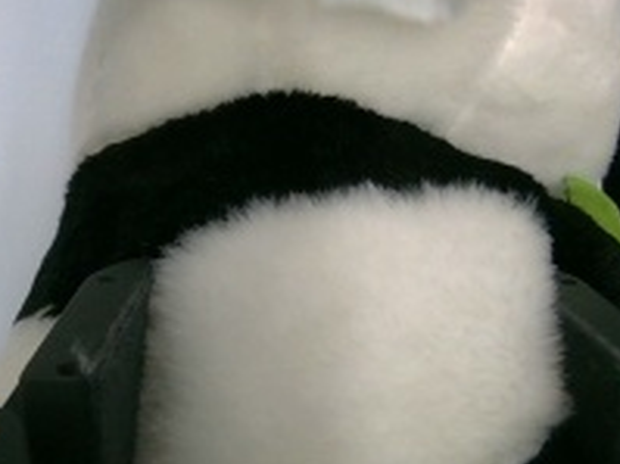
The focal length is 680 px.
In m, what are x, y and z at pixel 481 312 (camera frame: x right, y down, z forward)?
(0.022, 0.010, 0.087)

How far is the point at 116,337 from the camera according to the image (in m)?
0.078

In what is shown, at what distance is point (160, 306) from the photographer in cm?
9.3

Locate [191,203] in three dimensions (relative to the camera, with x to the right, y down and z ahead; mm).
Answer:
(-19, -4, 105)

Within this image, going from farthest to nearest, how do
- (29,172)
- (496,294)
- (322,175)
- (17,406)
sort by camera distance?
(29,172)
(322,175)
(496,294)
(17,406)

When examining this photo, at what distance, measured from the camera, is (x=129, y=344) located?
8.2 centimetres

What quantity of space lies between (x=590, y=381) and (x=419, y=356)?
19 millimetres

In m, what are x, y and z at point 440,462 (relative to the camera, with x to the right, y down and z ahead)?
(0.015, 0.027, 0.077)

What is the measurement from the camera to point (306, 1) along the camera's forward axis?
137mm

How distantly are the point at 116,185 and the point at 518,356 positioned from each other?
7.3 centimetres

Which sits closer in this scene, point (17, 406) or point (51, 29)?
point (17, 406)

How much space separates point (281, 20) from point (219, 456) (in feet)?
0.297

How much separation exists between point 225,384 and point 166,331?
0.012 m

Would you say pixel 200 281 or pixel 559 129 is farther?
pixel 559 129

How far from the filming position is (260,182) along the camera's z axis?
0.397 ft

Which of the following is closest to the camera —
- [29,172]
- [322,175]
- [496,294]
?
[496,294]

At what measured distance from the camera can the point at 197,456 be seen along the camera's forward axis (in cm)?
8.1

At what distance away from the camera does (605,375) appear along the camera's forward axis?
0.247 feet

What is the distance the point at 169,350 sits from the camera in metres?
0.089

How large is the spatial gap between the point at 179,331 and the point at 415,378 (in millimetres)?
32

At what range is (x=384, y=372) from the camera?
0.266ft

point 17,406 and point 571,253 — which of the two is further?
point 571,253
